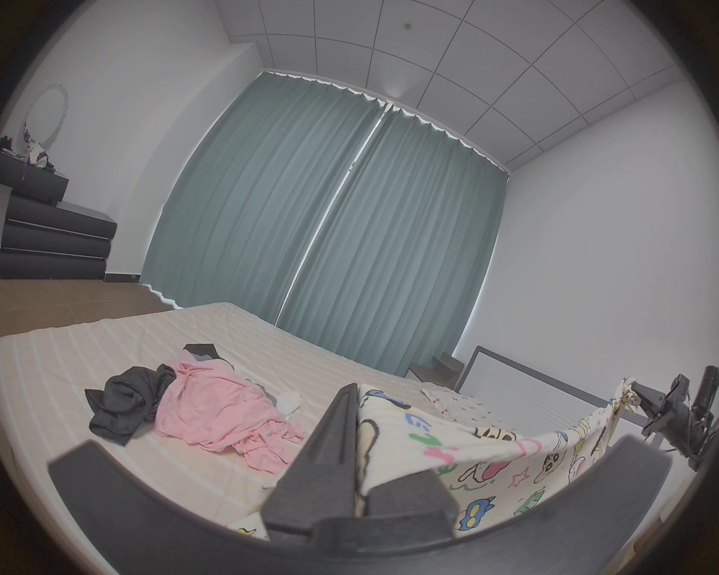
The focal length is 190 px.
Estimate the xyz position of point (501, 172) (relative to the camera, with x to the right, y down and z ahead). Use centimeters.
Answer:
(172.3, -137.9, 177.4)

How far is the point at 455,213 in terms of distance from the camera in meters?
1.702

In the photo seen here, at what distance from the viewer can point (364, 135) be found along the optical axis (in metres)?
1.597

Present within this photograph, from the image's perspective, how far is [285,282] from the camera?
5.105 ft

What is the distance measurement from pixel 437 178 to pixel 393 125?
735 millimetres

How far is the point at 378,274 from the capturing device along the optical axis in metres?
1.633

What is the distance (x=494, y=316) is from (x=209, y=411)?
6.088 ft

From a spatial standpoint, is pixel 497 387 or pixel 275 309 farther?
pixel 275 309

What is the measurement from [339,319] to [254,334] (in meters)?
0.742

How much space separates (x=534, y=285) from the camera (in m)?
1.117

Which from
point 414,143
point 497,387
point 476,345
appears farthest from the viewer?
point 414,143

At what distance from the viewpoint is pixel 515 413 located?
2.681ft

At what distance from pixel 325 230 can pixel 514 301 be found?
1640 mm

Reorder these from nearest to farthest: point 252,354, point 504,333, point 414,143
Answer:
1. point 252,354
2. point 504,333
3. point 414,143

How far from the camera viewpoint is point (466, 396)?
1.107m

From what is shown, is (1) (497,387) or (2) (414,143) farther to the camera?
(2) (414,143)

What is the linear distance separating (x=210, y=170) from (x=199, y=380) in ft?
6.825

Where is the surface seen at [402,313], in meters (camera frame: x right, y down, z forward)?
(0.389, 0.224, 1.666)

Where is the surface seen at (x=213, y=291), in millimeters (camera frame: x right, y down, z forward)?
(-1297, 38, 1494)

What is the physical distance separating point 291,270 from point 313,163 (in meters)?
1.000

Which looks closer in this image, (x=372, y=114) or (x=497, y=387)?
(x=497, y=387)

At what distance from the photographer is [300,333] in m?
1.574

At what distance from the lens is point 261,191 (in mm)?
1521
